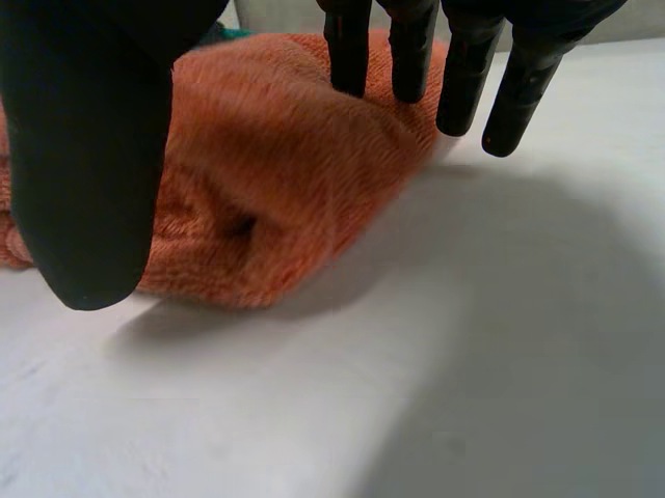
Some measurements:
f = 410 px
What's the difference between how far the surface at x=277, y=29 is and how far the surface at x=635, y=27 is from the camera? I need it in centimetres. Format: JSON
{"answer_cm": 31.9}

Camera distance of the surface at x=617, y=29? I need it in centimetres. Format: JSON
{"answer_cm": 50.2}

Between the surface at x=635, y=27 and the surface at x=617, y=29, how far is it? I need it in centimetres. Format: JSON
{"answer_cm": 1.8}

